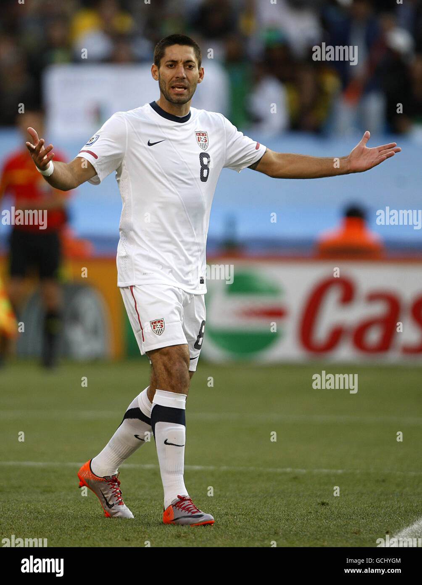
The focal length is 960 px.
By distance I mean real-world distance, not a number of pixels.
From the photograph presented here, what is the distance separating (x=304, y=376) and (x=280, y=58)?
6.87 metres

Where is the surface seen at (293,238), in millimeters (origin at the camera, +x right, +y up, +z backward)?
(1210, 795, -14109)

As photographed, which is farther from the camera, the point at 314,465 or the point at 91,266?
the point at 91,266

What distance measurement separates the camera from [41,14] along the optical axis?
16688mm

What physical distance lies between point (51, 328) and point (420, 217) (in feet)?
21.2

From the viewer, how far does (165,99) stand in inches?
176

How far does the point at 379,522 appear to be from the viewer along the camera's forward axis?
423 centimetres

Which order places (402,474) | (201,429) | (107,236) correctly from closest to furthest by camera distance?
1. (402,474)
2. (201,429)
3. (107,236)

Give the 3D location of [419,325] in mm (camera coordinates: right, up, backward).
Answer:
(2459, -394, -11289)

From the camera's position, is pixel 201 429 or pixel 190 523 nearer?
pixel 190 523

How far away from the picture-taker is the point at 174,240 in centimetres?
436

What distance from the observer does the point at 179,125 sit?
4.48m

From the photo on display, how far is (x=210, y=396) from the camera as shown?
30.3 ft

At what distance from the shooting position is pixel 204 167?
14.7 ft

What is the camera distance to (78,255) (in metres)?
12.9

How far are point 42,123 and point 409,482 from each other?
7002mm

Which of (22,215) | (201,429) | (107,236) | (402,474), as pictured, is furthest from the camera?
(107,236)

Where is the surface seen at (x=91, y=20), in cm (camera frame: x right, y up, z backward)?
(-207, 472, -1666)

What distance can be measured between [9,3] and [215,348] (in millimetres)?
8900

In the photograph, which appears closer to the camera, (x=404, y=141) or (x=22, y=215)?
(x=22, y=215)

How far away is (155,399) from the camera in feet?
13.9

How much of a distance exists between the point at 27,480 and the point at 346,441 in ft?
8.30

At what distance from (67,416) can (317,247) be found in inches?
211
